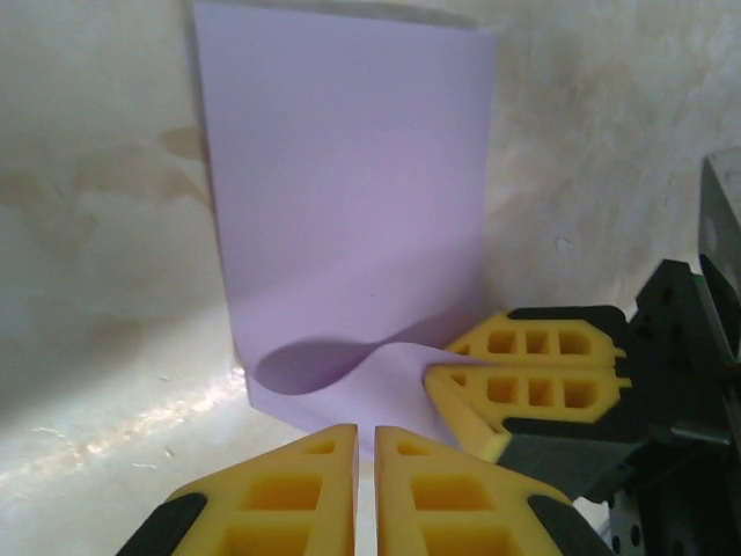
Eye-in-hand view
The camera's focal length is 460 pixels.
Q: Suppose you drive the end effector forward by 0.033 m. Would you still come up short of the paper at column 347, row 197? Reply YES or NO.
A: YES
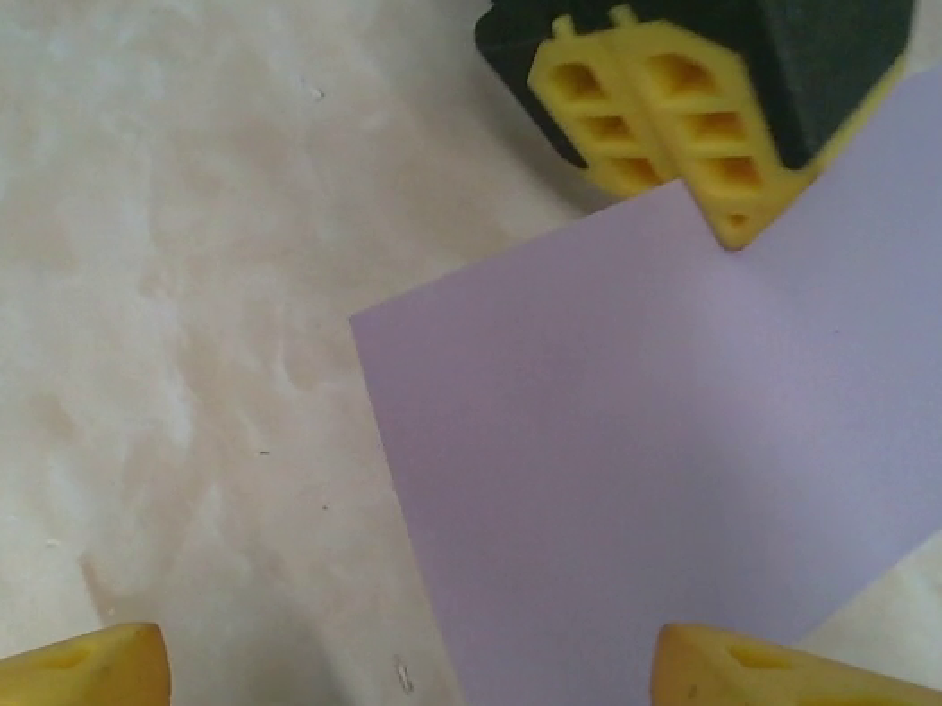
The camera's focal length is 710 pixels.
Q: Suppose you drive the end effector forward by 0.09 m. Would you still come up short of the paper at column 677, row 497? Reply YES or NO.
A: NO
